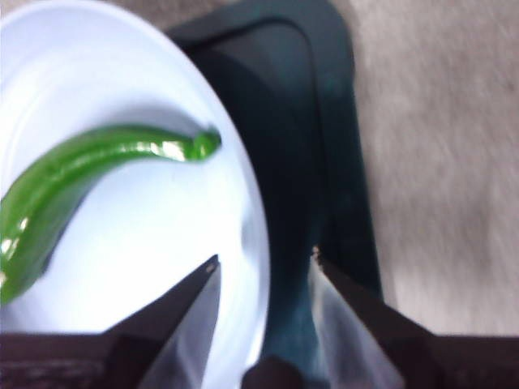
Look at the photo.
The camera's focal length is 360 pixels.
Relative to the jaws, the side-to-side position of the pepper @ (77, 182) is 8.4 cm to the left.
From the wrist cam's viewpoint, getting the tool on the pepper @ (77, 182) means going up.
